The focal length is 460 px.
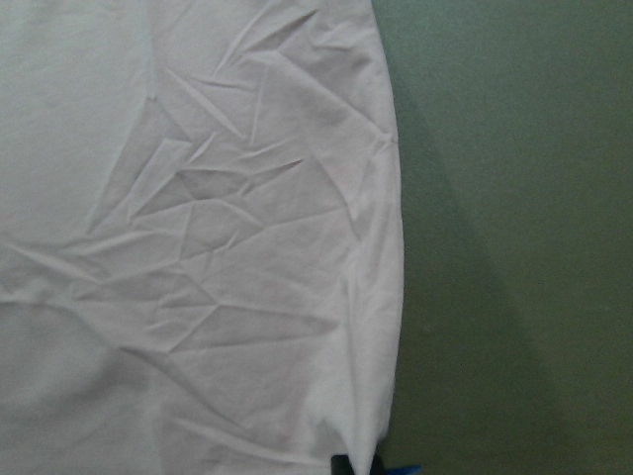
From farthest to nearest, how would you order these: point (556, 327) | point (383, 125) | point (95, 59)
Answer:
point (95, 59), point (383, 125), point (556, 327)

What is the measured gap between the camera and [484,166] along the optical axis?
199 millimetres

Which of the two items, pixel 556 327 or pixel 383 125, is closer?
pixel 556 327

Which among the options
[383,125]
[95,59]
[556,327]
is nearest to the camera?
[556,327]

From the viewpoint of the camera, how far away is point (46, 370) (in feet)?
0.676

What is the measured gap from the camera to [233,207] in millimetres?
208

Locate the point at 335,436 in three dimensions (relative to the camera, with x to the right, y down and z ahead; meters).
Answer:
(0.007, 0.080, 0.183)

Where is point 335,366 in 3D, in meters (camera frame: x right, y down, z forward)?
(0.008, 0.055, 0.191)

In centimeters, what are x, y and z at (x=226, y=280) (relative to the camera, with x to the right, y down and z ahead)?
(-4.1, 2.0, 20.4)

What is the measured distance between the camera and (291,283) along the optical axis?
201mm

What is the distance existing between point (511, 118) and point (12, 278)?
24.0 centimetres

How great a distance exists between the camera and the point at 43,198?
220 millimetres

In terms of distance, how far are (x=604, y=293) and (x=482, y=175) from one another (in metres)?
0.068

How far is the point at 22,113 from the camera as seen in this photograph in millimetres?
228

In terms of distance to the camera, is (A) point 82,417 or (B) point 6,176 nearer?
(A) point 82,417

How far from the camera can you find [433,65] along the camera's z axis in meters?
0.208

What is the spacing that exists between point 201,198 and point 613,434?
7.74 inches

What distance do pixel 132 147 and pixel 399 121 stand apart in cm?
12.6

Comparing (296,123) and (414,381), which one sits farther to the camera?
(296,123)

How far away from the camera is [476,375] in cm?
18.7

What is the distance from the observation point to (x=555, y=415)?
18.2cm

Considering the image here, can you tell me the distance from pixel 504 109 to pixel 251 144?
0.375ft
